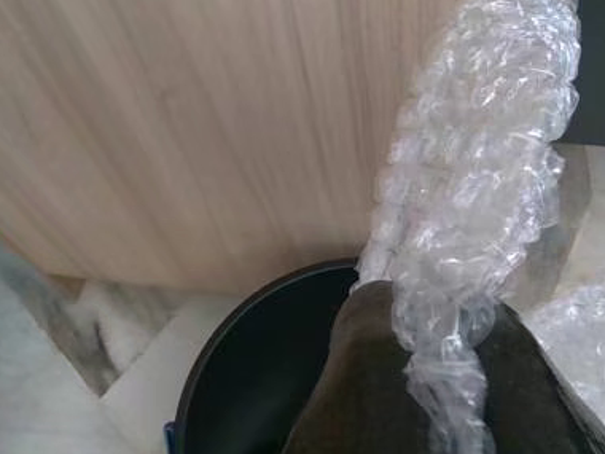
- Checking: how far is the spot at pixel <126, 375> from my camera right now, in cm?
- 83 centimetres
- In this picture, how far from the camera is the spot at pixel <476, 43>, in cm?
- 12 centimetres
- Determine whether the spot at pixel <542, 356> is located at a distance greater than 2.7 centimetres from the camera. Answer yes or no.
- yes
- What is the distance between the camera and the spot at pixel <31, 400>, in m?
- 0.84 metres
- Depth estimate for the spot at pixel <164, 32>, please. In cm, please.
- 41 centimetres
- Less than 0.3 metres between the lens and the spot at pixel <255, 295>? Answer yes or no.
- no
